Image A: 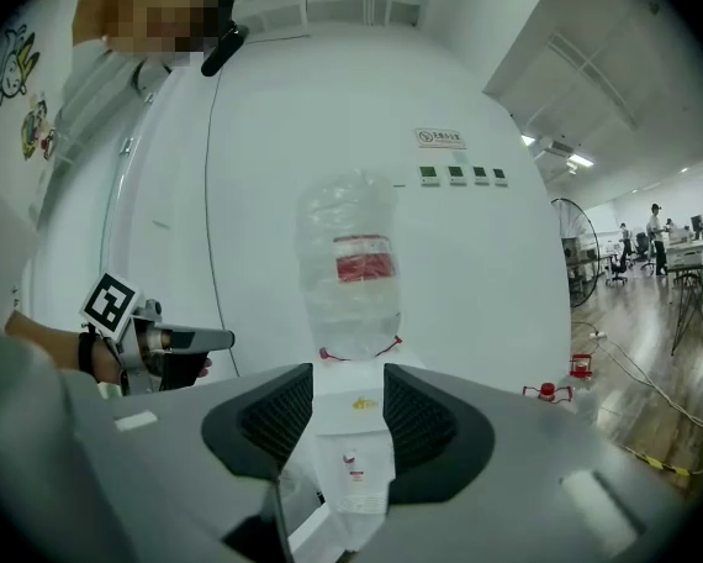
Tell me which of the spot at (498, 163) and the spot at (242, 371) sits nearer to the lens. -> The spot at (242, 371) is in front.
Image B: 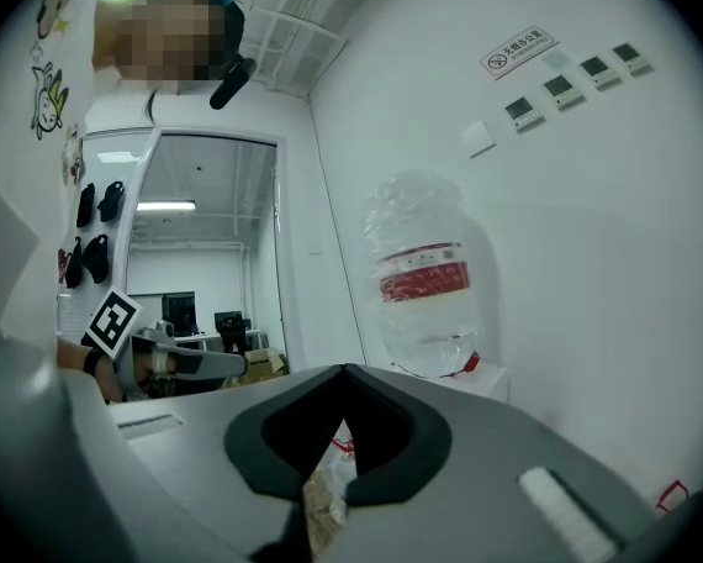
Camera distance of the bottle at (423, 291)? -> Roughly 35.7 cm.
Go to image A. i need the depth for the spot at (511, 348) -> It's roughly 64.5 cm from the lens.
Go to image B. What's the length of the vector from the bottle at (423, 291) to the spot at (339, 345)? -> Around 82.6 cm, point to point.
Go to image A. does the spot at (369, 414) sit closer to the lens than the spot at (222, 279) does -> Yes
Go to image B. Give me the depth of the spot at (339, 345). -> The depth is 107.0 cm.
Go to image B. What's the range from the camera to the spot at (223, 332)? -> Depth: 314.6 cm.
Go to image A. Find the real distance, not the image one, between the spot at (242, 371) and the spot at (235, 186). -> Looks like 75.0 cm.
